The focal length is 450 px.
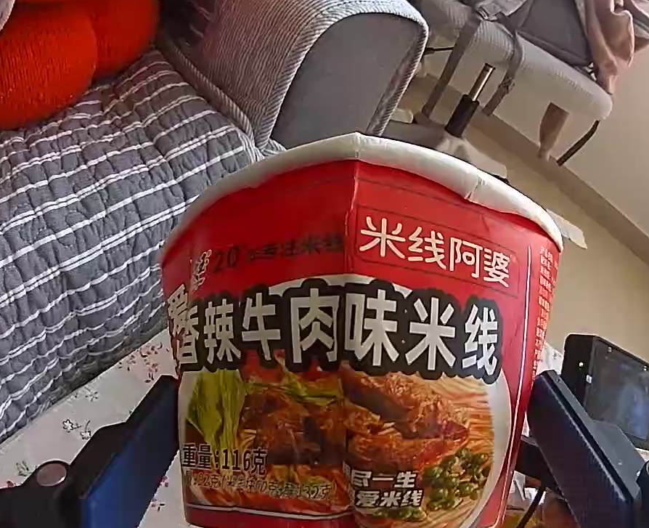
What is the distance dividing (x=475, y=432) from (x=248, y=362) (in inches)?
1.91

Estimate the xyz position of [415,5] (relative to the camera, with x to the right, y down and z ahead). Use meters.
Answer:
(0.185, -0.551, 0.827)

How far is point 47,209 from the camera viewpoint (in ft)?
0.827

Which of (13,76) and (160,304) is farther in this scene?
(160,304)

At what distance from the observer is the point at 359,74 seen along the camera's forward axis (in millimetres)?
417

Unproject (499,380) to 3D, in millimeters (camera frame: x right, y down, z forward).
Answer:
(37, 25, 87)

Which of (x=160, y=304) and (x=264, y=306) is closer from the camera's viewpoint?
(x=264, y=306)

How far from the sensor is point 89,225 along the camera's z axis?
0.893 feet

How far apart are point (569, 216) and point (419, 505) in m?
1.643

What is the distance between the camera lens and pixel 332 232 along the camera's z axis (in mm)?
84

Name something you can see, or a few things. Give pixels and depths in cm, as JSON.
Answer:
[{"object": "grey striped quilt", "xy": [77, 244], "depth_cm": 26.3}, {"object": "chair", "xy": [570, 86], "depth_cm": 76.9}, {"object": "red noodle cup", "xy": [360, 353], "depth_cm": 8.1}]

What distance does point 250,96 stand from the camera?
0.366 m

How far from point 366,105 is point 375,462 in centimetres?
46.2

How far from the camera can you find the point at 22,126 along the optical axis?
0.927 ft

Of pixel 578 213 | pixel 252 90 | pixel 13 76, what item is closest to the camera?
pixel 13 76

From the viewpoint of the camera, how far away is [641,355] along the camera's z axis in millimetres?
1035

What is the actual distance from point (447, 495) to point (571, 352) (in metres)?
0.218

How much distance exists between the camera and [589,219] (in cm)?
151.8
